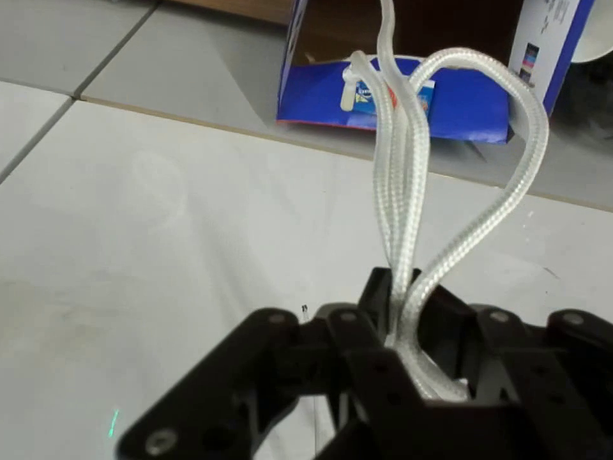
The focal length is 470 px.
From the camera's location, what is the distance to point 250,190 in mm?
428

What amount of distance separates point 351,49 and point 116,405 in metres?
0.551

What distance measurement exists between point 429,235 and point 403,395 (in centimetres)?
35.9

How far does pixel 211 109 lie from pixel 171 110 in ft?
0.138

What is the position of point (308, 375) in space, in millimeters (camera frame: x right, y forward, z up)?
(0, 118, -37)

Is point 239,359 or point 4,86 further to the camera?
point 4,86

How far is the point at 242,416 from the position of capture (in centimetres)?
9.8

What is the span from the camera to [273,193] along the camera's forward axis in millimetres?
432

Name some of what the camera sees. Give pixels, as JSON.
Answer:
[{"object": "clear jar", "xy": [604, 96]}]

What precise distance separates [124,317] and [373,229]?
0.220 meters

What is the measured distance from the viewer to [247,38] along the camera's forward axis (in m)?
0.644

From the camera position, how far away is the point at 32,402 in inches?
10.47

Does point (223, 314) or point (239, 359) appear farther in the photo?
point (223, 314)

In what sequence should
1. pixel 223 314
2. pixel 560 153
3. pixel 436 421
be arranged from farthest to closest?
pixel 560 153 → pixel 223 314 → pixel 436 421

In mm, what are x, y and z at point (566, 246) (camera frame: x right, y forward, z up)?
(259, 464, -16)

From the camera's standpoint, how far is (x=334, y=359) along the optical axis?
0.364 ft

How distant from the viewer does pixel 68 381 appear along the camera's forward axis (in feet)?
0.912

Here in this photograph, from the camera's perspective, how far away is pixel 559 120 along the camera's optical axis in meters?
0.670
